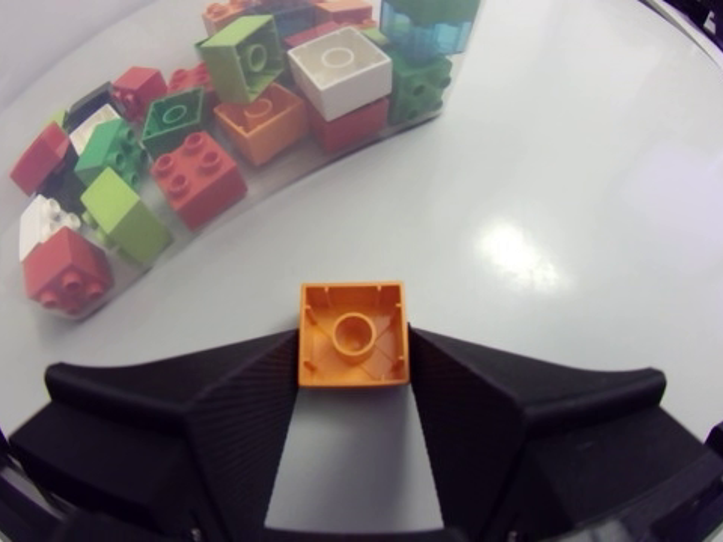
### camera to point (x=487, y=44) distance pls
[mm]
202 mm

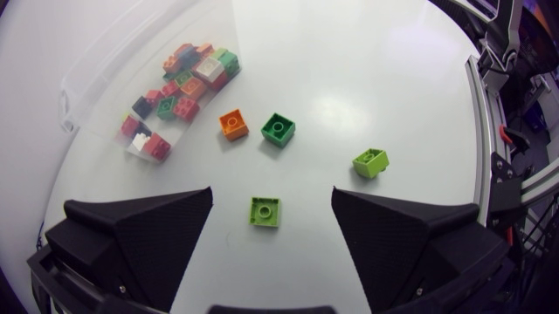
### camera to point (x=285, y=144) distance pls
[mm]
255 mm

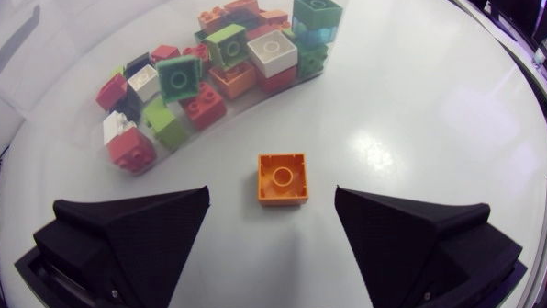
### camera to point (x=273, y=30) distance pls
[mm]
120 mm

